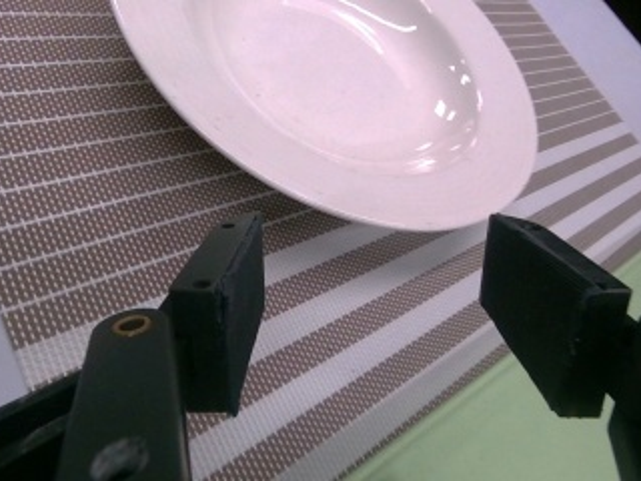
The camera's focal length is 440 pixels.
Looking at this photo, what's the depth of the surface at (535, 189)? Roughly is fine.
around 11 inches
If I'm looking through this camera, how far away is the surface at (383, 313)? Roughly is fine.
around 7 inches
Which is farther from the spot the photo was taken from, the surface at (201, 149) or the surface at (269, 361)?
the surface at (201, 149)
